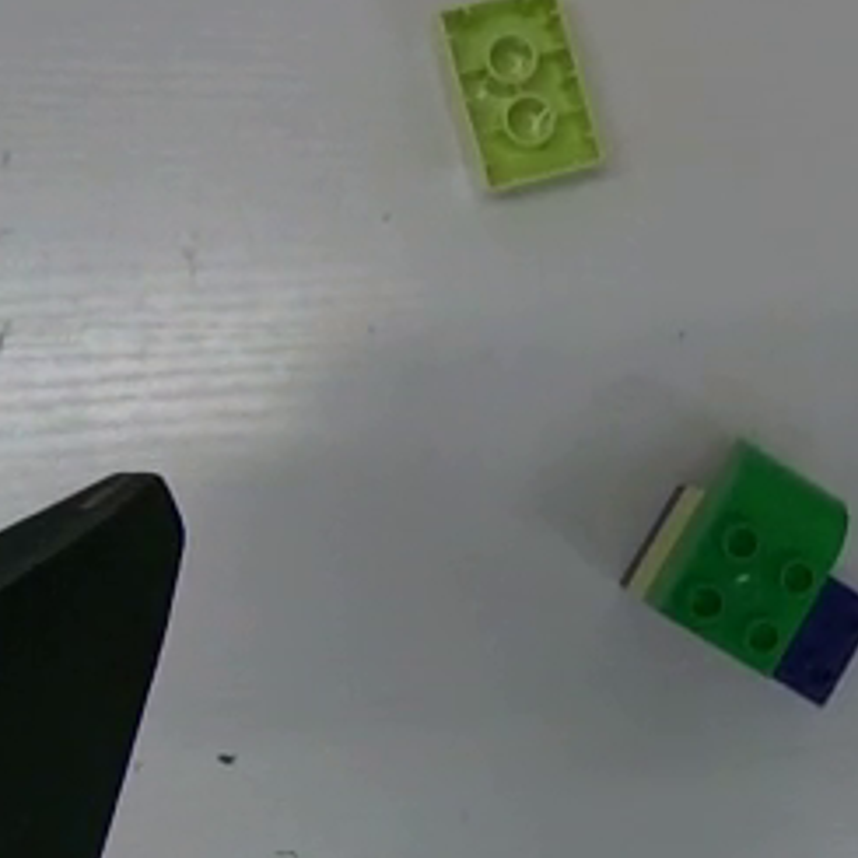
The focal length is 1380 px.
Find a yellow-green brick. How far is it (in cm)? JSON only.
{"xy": [523, 89], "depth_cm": 35.4}
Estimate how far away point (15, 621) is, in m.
0.109
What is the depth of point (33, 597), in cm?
11.3
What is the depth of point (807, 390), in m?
0.377
